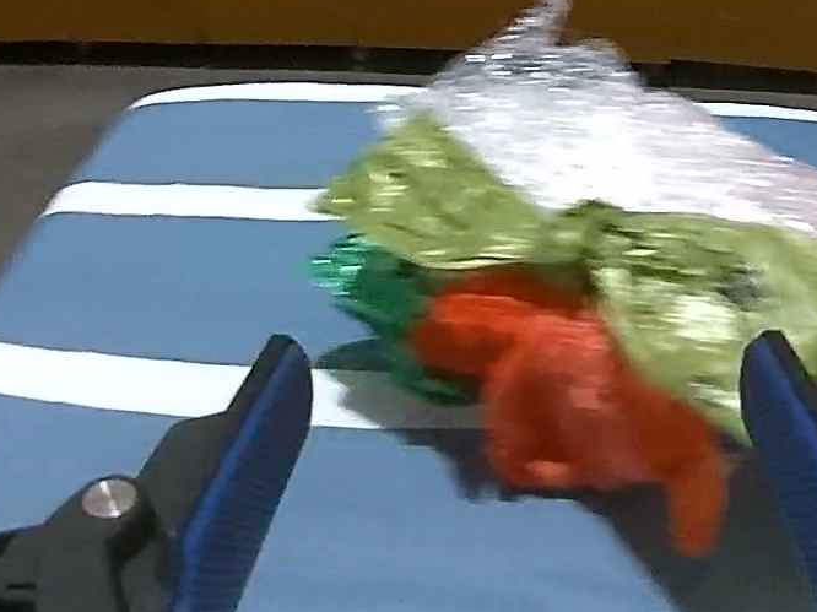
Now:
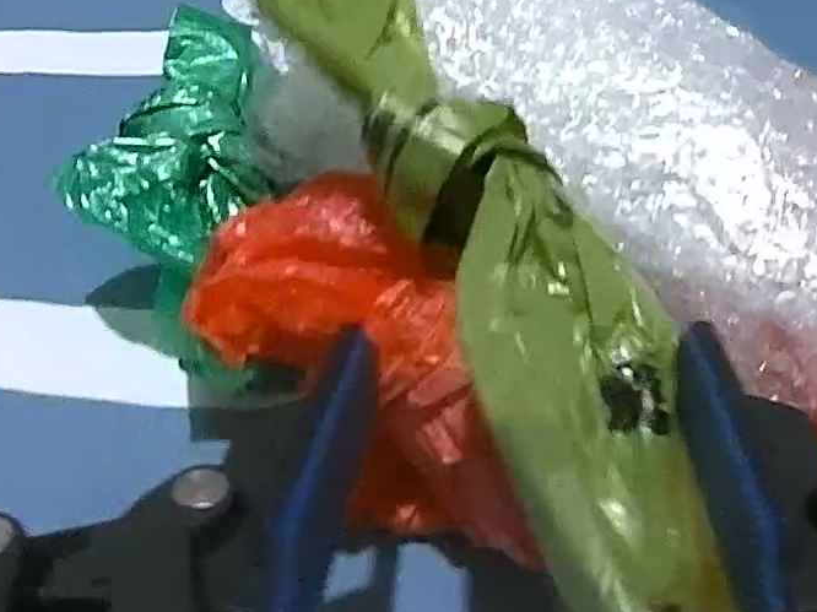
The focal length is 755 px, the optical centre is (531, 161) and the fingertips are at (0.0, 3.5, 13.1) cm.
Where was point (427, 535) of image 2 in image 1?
[568, 491]
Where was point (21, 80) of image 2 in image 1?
[215, 220]
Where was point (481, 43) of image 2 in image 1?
[573, 183]
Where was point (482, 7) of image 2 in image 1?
[570, 158]
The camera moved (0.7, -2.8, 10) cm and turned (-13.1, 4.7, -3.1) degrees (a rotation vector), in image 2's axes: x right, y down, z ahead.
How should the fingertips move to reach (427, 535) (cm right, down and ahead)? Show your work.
Match in image 1: (568, 491)
Lens distortion: significant, but it mostly cancels in the depth
With the camera's turn undone = (568, 491) rotated by (13.1, -4.7, 3.1) degrees = (493, 301)
Shift in y = 301 - 535 = -234 px
Pixels from centre = 301 - 161 = 140 px
Depth = (focal length * move down - pixels from centre * move ahead) / shift = (755 * (-2.8) - 140 * 10) / (-234) = (-2114 - 1400) / (-234) = -3514 / (-234) = 15.0 cm
Right of the camera: about -2.3 cm
Down from the camera: about 8.2 cm
Offset = (right, down, depth) - fingertips = (-2.3, 8.2, 15.0) - (0.0, 3.5, 13.1) = (-2.3, 4.7, 1.9) cm
Is that point where the fingertips would close? no
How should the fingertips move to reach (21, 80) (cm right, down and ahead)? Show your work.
Match in image 1: (215, 220)
Lens distortion: too large to triangulate
Depth: about 23.3 cm
Right of the camera: about -19.0 cm
Down from the camera: about -3.0 cm
Offset = (right, down, depth) - fingertips = (-19.0, -3.0, 23.3) - (0.0, 3.5, 13.1) = (-19.0, -6.5, 10.2) cm
Is that point where the fingertips would close? no
